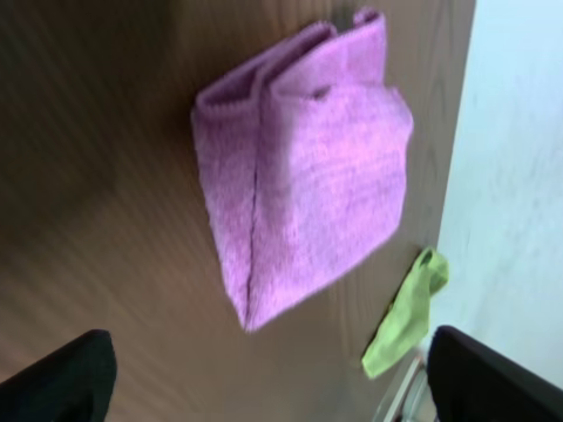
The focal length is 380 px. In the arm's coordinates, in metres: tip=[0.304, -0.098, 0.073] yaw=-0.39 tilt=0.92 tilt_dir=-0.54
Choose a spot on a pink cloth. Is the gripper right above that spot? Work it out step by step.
Pink cloth: at (302, 122)
Where the gripper would land: (79, 225)
Gap right in the image ≈ 0.094 m
Gap up in the image ≈ 0.020 m
Image right, in the arm's axes = (cos(yaw), sin(yaw)) = (cos(-0.39), sin(-0.39)) = (0.925, -0.380)
Image up, in the arm's axes = (-sin(yaw), cos(yaw)) = (0.380, 0.925)
Move = gap right * image right + gap up * image up = 0.094 * (0.925, -0.380) + 0.020 * (0.380, 0.925) = (0.095, -0.017) m
Goal = tip + move = (0.304, -0.098) + (0.095, -0.017) = (0.399, -0.115) m
Length of the move = sqrt(0.095^2 + (-0.017)^2) = 0.097 m
Lined up (within 0.02 m)? 0.097 >= 0.02, so no
